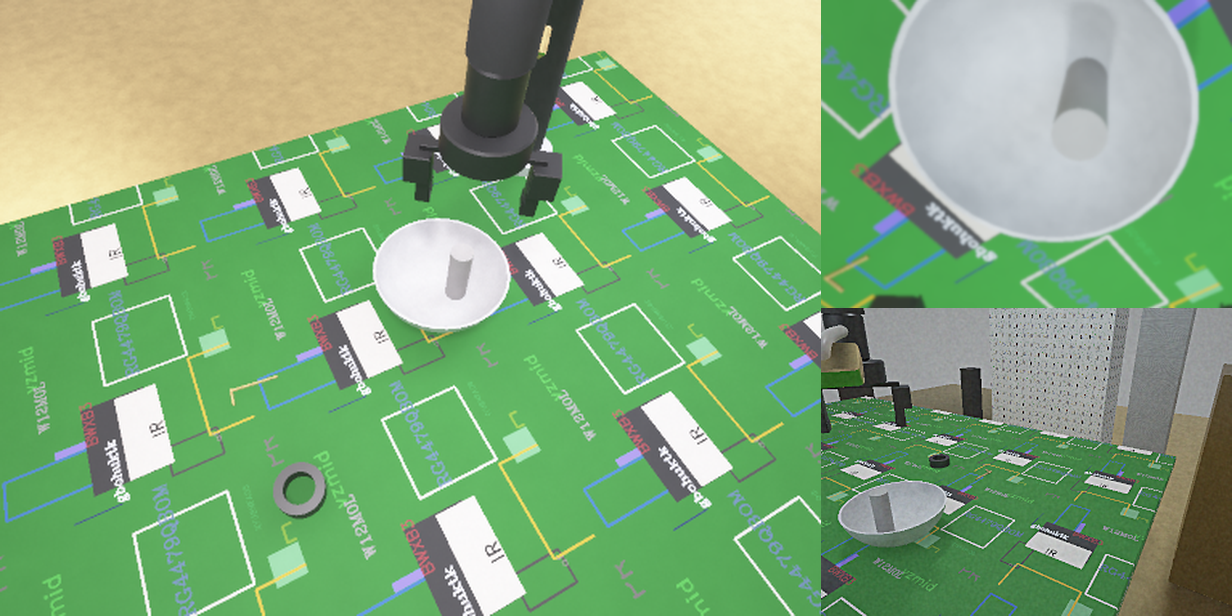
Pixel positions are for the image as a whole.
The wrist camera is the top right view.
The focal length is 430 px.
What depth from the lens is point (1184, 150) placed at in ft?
0.760

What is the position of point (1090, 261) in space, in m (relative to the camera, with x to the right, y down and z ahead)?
(0.054, 0.091, 0.350)

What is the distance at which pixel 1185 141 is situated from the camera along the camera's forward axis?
0.757ft

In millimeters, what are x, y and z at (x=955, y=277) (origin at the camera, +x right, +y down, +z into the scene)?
(-61, 110, 382)

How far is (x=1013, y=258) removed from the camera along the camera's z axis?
1.186ft

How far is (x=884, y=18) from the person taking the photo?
28.5cm

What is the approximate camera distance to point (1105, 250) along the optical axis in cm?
34.3

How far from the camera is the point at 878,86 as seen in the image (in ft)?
1.007

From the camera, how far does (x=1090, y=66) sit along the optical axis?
25.5 cm

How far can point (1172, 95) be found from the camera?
0.240 m

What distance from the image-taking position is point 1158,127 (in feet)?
0.841
